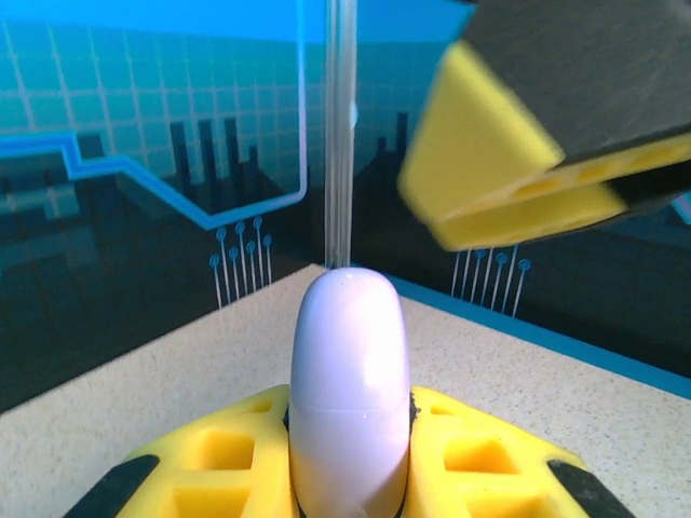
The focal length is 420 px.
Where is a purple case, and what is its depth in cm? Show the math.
Pixel: (349, 389)
Edges: (289, 392), (409, 392)
Apparent size = 409 - 289 = 120 px
Real size ≈ 1.9 cm
Distance from the camera = focal length * real size / apparent size = 420 * 1.9 / 120 = 6.7 cm
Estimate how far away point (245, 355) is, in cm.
57.6
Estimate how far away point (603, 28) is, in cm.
7.7
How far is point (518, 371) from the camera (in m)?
0.55
